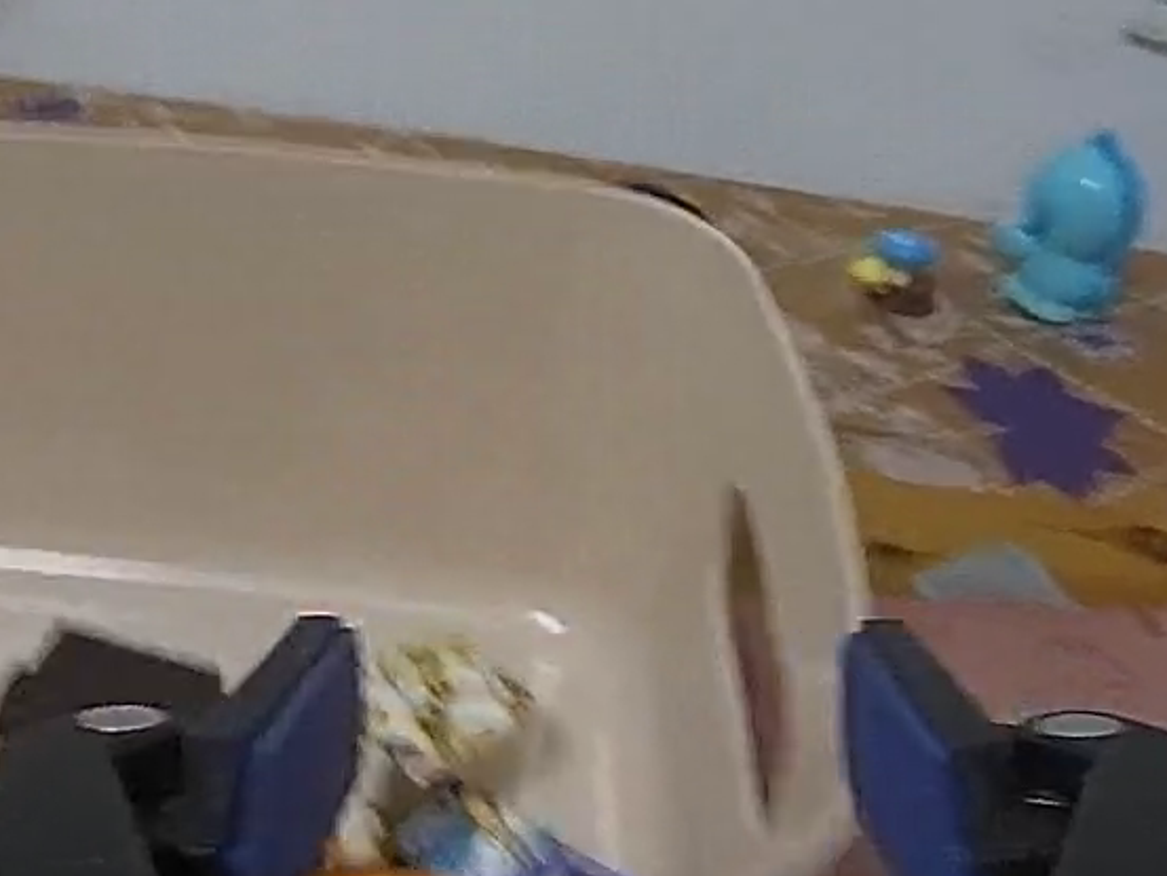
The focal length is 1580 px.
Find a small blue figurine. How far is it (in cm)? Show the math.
Location: (1068, 237)
Opposite edges: (1038, 321), (1103, 134)
Apparent size = sqrt((1103 - 1038)^2 + (321 - 134)^2) = 198 px
Physical size: about 7.2 cm
Depth = focal length * physical size / apparent size = 1580 * 7.2 / 198 = 57.5 cm
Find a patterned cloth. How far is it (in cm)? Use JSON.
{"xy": [1058, 438], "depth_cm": 49.6}
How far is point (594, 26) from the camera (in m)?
0.614
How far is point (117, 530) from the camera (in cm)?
36.9
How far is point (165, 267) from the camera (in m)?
0.342
